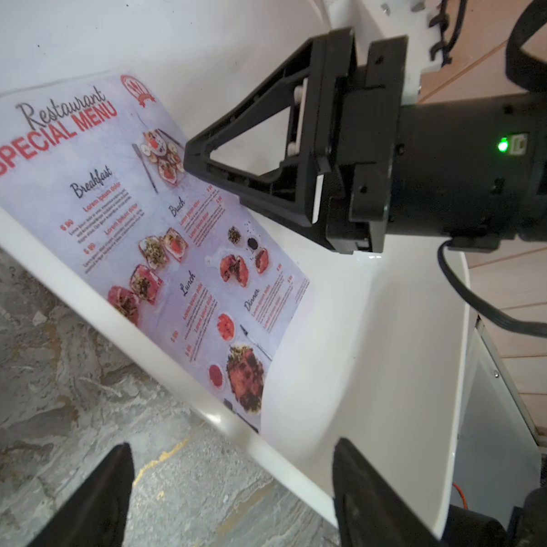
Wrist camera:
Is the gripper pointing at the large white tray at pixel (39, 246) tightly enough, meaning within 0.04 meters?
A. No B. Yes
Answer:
A
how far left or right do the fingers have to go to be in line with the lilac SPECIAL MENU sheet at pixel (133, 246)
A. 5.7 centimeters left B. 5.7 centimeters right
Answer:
A
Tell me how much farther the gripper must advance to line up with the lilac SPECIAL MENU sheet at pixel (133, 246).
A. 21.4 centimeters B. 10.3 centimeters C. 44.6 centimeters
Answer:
B
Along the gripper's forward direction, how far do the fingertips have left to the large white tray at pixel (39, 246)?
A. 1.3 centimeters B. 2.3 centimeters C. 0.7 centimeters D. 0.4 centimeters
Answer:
B
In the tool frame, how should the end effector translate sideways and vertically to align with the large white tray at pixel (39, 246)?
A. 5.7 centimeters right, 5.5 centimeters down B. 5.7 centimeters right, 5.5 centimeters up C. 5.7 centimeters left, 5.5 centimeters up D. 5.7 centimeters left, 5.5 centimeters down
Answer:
C
